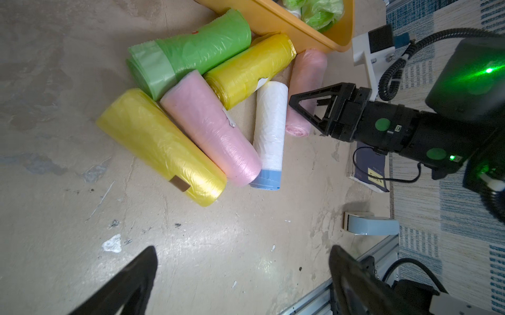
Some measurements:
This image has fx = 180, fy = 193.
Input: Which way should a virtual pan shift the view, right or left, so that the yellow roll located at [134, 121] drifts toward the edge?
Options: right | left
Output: right
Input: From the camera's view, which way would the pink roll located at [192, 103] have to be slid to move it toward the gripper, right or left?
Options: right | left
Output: right
